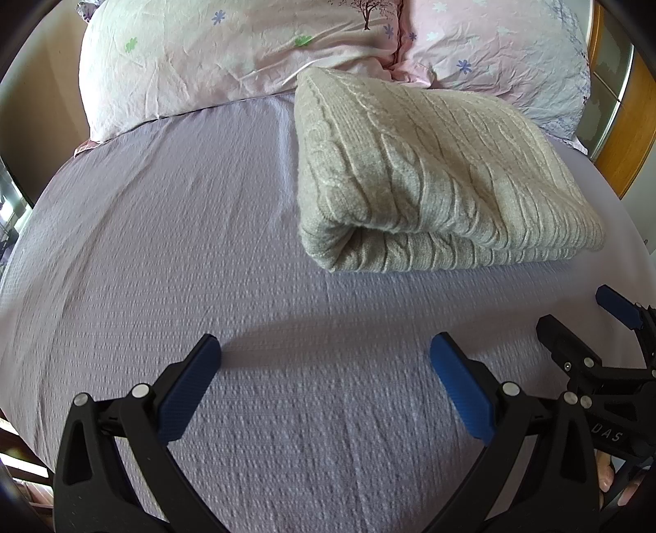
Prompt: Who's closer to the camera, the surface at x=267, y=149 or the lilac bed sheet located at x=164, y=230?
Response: the lilac bed sheet located at x=164, y=230

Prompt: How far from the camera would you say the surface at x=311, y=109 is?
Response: roughly 11.0 cm

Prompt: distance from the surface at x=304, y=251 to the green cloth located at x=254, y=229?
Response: no green cloth in view

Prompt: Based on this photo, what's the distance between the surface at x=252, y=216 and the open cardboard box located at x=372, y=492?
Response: not in view

